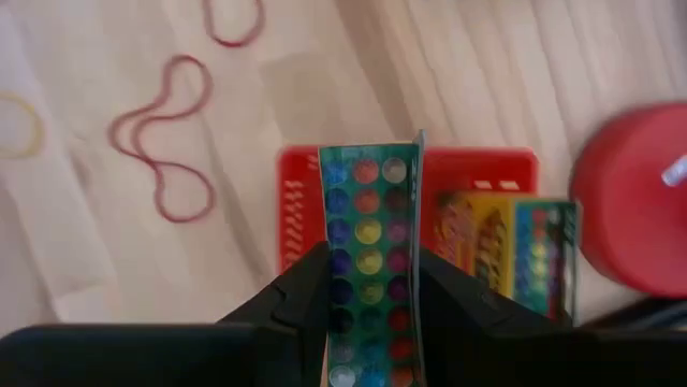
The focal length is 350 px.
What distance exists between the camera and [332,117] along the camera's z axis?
0.246 meters

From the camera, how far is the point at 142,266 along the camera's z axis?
238mm

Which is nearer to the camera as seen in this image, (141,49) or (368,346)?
(368,346)

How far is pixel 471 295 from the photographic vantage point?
7.1 centimetres

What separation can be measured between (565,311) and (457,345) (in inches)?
4.78

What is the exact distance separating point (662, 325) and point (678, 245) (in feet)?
0.201

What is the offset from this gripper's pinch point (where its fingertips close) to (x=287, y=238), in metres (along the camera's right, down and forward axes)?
(-0.041, 0.006, 0.091)

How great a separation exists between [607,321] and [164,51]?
0.381m

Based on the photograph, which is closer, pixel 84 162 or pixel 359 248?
pixel 359 248

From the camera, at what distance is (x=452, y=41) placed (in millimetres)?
252

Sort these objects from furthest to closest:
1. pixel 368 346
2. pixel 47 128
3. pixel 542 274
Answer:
pixel 47 128, pixel 542 274, pixel 368 346

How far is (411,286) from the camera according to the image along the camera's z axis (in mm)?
94

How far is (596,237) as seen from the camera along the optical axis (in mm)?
253

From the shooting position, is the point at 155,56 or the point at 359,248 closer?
the point at 359,248

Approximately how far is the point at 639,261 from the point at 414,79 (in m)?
0.207

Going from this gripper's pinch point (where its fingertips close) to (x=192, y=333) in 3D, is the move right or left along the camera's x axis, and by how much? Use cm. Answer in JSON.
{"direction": "left", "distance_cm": 2.6}

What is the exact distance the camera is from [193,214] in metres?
0.239

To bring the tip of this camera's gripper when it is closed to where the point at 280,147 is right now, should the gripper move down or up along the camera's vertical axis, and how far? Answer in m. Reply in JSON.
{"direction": "up", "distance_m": 0.052}

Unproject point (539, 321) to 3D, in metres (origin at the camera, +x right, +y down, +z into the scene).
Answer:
(0.035, 0.022, 0.061)

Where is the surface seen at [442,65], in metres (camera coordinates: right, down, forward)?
(0.074, -0.094, 0.252)

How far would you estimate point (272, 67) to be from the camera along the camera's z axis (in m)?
0.240

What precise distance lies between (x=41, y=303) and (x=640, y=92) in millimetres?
462

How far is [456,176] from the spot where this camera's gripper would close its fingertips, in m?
0.147

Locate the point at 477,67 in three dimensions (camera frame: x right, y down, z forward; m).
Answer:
(0.100, -0.094, 0.255)

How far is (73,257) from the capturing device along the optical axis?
0.764 feet

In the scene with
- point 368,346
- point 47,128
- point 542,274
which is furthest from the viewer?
point 47,128

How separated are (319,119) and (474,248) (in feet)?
0.435
